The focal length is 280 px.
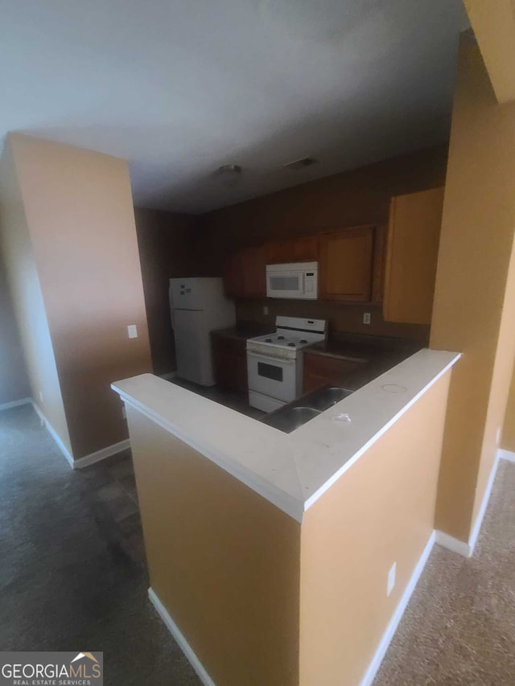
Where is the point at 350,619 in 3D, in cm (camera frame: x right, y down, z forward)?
(30, 88, 91)

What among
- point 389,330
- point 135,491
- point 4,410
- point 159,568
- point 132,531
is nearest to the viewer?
point 159,568

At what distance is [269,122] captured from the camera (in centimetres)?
188

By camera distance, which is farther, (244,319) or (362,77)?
(244,319)

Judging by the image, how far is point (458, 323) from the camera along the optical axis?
1418 mm

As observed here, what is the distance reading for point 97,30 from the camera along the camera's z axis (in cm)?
114

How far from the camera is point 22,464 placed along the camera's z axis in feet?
8.21

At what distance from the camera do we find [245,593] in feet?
2.53

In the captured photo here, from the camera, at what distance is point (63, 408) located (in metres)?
2.32

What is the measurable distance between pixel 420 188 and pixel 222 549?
302 cm

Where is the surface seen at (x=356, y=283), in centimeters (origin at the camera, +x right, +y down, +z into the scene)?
(94, -57, 270)

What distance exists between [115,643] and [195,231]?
4.55m

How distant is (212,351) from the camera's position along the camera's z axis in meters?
4.09

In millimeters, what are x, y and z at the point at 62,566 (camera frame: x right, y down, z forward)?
(-1107, 1269, 1610)

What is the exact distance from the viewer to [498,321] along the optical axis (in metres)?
1.31

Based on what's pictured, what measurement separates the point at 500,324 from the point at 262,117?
181 cm

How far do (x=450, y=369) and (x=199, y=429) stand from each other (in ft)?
4.42

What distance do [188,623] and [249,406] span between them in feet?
7.94

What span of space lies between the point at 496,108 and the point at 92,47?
1.74 metres

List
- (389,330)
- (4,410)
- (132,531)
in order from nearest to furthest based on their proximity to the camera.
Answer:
(132,531), (389,330), (4,410)

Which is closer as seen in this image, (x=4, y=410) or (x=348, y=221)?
(x=348, y=221)

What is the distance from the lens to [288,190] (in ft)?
11.1
